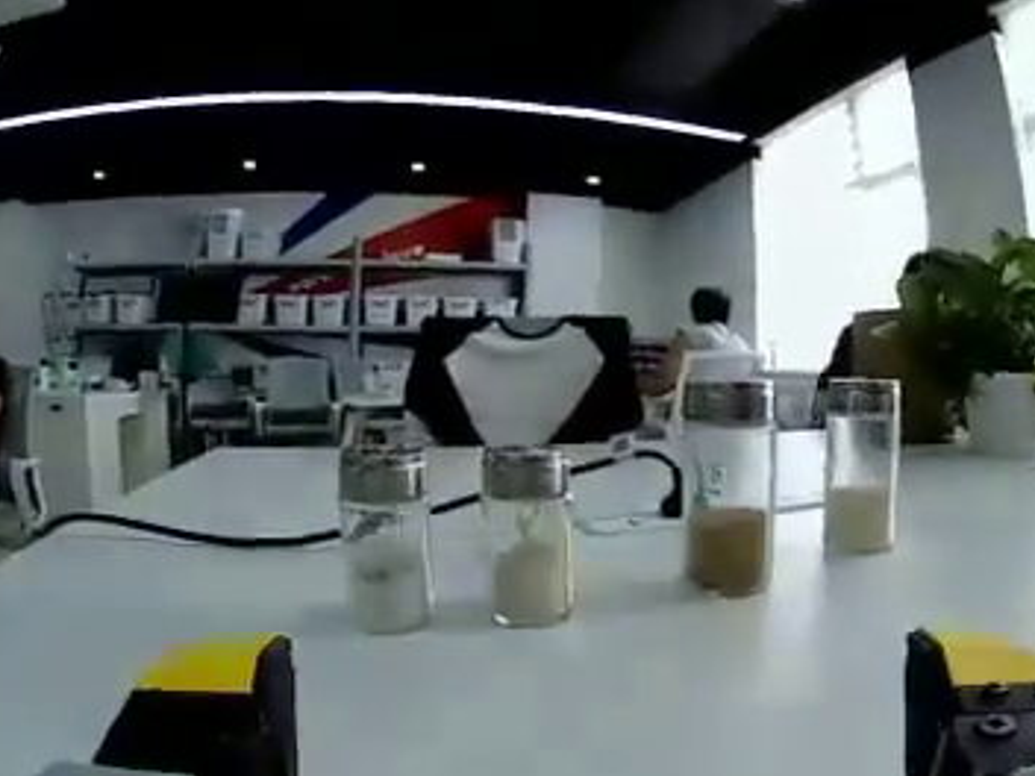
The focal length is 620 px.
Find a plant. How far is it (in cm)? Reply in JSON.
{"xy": [1007, 313], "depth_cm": 81.7}
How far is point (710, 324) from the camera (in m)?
2.90
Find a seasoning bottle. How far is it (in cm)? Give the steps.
Position in the image: (521, 477)
Opposite edges: (488, 537), (573, 534)
Size in the image = sqrt((573 - 488)^2 + (537 - 534)^2) = 85 px
Actual size: about 4.1 cm
Depth = focal length * actual size / size in the image = 620 * 4.1 / 85 = 29.9 cm
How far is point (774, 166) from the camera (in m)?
4.20
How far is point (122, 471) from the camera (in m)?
2.53
